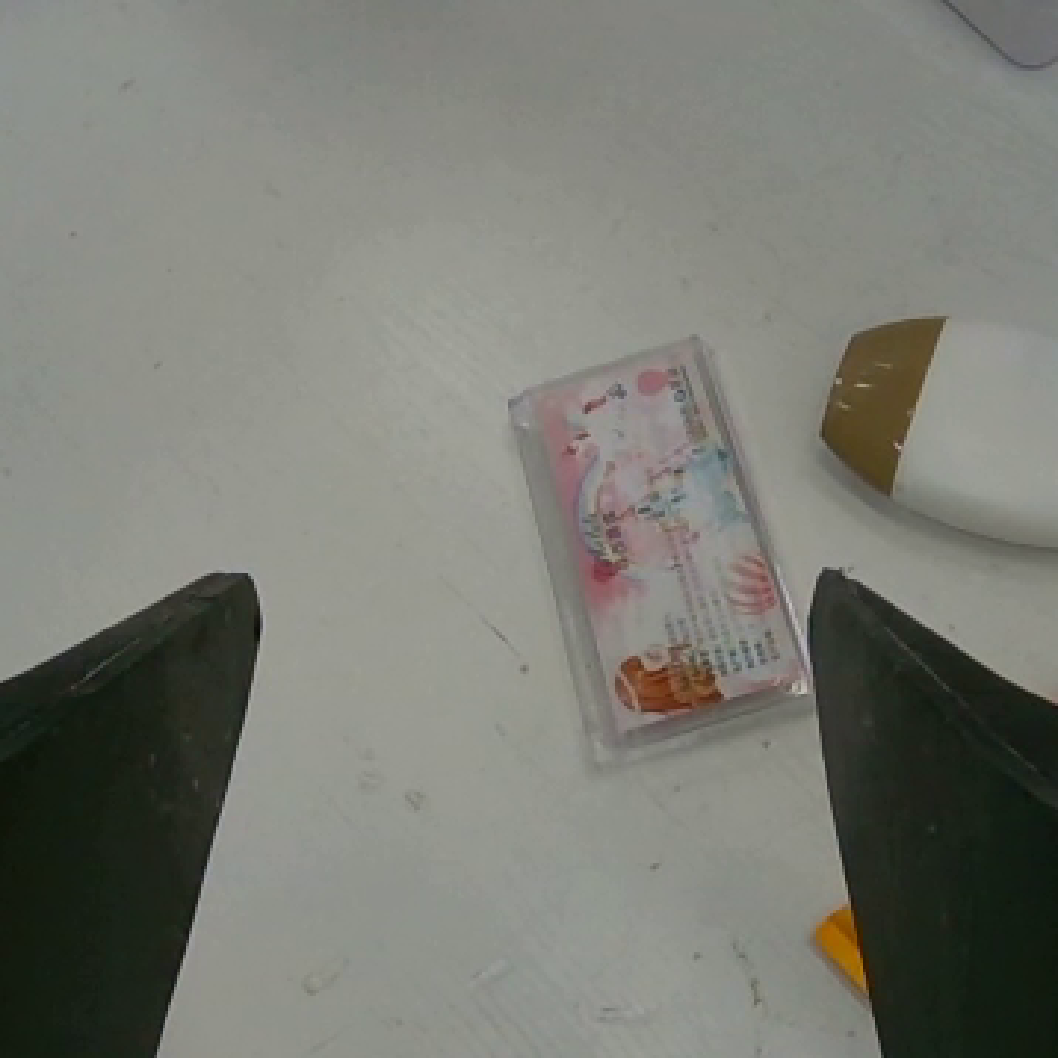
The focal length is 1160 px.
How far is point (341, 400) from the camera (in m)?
0.390
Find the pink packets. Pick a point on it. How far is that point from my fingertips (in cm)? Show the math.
Where the fingertips would meet: pixel (531, 607), depth: about 14.9 cm
Pink packets: pixel (660, 527), depth: about 32.8 cm
Ahead = object depth - fingertip depth = 32.8 - 14.9 = 17.9 cm
Right of the fingertips: about 2.9 cm
Down from the fingertips: about -0.3 cm
Distance = sqrt(ahead^2 + right^2 + down^2) = sqrt(17.9^2 + 2.9^2 + (-0.3)^2) = 18.1 cm
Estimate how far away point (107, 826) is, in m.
0.104
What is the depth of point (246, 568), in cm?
37.4
